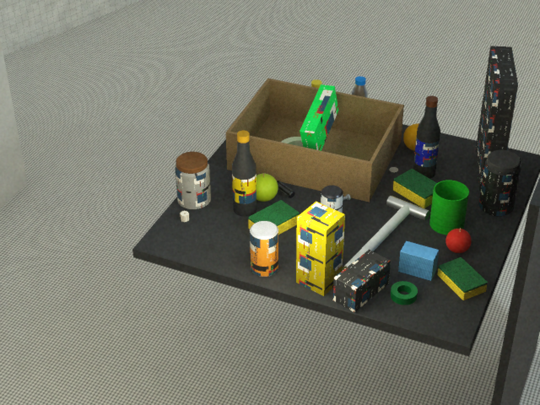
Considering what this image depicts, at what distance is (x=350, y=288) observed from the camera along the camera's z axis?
2228 millimetres

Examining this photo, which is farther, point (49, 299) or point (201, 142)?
point (201, 142)

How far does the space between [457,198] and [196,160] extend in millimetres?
661

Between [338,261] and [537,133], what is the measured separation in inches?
83.53

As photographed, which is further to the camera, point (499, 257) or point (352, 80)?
point (352, 80)

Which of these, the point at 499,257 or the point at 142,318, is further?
the point at 142,318

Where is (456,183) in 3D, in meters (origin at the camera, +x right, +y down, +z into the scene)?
(0.460, -0.047, 2.479)

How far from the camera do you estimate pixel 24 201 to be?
380.1 cm

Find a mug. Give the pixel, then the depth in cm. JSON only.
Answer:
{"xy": [449, 206], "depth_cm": 242.5}

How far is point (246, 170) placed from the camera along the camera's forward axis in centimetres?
245.6

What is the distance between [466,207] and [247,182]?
540mm

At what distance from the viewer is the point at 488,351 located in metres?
3.164

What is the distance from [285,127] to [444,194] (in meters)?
0.563

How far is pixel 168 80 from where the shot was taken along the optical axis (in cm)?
450.9

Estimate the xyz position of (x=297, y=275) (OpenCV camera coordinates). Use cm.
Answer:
(6.4, 16.9, 232.5)

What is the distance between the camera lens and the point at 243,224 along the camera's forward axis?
8.258 ft

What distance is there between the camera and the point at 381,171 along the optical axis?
104.34 inches

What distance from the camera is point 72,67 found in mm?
4611
